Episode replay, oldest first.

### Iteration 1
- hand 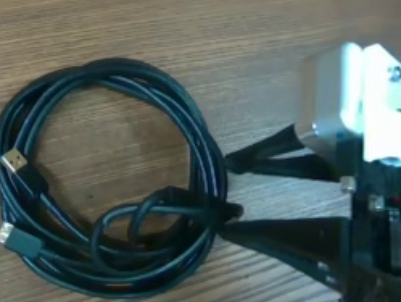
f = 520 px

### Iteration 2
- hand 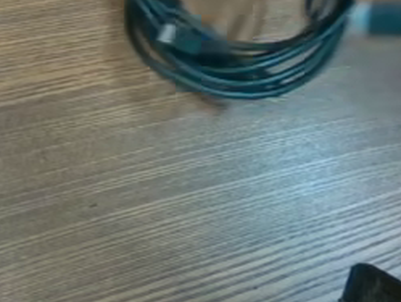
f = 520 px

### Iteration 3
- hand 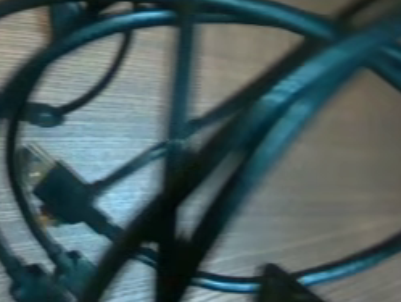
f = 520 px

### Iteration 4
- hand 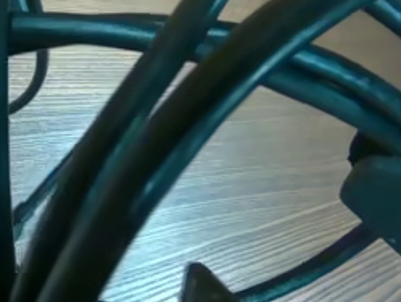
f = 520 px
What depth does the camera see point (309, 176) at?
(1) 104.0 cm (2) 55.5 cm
2

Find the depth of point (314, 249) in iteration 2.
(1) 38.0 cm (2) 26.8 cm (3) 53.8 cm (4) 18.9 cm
1

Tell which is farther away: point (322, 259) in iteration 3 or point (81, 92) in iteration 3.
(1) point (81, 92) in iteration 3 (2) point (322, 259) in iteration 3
2

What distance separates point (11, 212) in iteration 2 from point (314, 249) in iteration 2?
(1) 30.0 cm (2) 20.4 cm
2

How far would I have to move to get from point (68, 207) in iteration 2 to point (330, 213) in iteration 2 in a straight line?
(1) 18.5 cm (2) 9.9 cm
1

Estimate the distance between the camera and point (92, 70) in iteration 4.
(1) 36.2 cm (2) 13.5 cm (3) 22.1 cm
1

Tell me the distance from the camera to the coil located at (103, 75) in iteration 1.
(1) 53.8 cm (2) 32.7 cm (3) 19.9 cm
2

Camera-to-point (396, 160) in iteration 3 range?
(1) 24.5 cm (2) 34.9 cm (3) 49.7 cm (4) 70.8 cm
4

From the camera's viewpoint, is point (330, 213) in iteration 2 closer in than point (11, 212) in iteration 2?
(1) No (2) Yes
1

